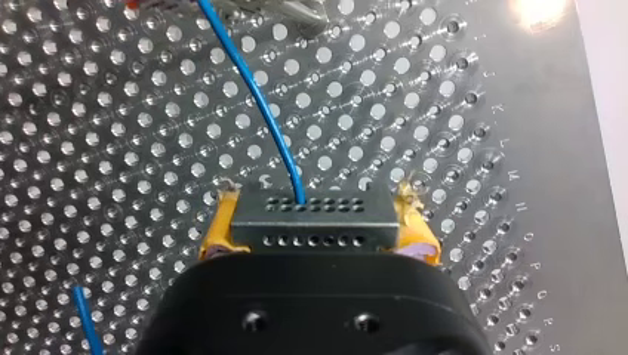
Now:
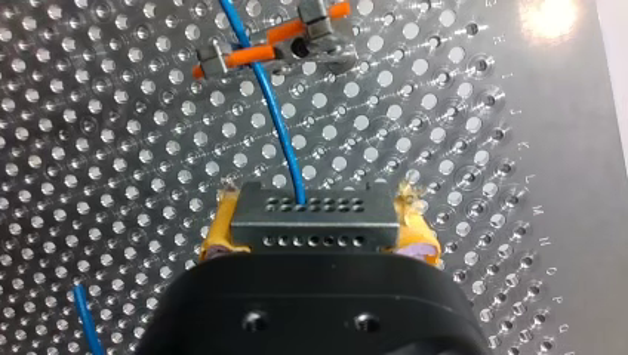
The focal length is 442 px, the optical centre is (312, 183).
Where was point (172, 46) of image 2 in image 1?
[141, 14]
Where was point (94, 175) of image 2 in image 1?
[66, 150]
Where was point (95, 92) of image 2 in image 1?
[64, 64]
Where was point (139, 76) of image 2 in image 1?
[109, 46]
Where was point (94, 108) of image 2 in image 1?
[63, 81]
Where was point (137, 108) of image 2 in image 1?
[107, 80]
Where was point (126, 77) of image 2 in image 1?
[95, 48]
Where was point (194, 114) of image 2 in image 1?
[166, 85]
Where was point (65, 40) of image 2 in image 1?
[31, 10]
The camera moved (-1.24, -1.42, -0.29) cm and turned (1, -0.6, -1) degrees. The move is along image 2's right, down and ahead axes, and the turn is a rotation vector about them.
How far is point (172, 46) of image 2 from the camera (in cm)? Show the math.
In image 1: (141, 14)
Lens distortion: small
Corrected for the turn = (141, 14) rotated by (-1, 0.6, 1) degrees = (150, 21)
Parallax in y = 21 - 46 = -25 px
Pixels from centre = 21 - 183 = -162 px
Depth = (focal length × move down - pixels from centre × move ahead) / parallax = (442 × (-1.42) - (-162) × (-0.29)) / (-25) = (-627.64 - 46.98) / (-25) = -674.62 / (-25) = 27.0 cm
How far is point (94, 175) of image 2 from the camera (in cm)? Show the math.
In image 1: (66, 150)
Lens distortion: small
Corrected for the turn = (66, 150) rotated by (-1, 0.6, 1) degrees = (73, 154)
Parallax in x = 73 - 94 = -21 px
Pixels from centre = 73 - 312 = -239 px
Depth = (focal length × move right - pixels from centre × move ahead) / parallax = (442 × (-1.24) - (-239) × (-0.29)) / (-21) = (-548.08 - 69.31) / (-21) = -617.39 / (-21) = 29.4 cm
